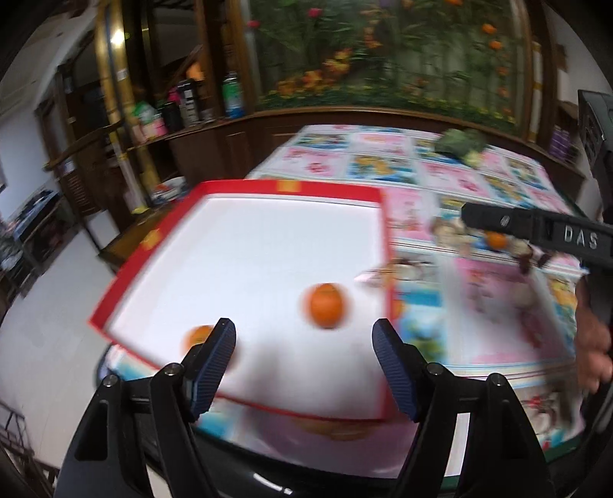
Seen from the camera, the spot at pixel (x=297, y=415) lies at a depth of 5.0 in.
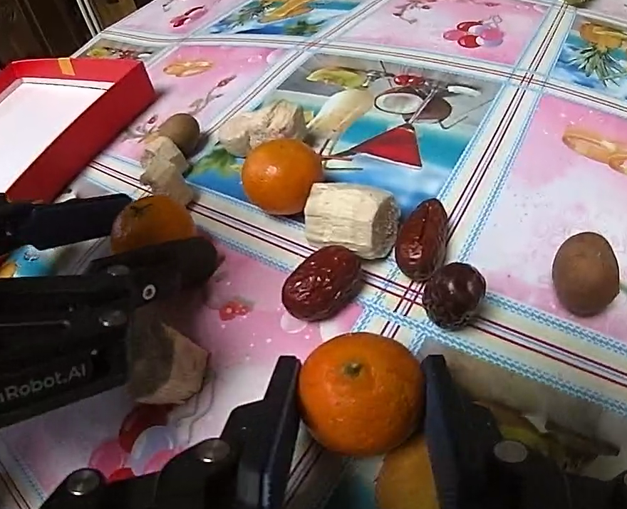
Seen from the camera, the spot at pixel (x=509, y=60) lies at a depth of 8.6 in.
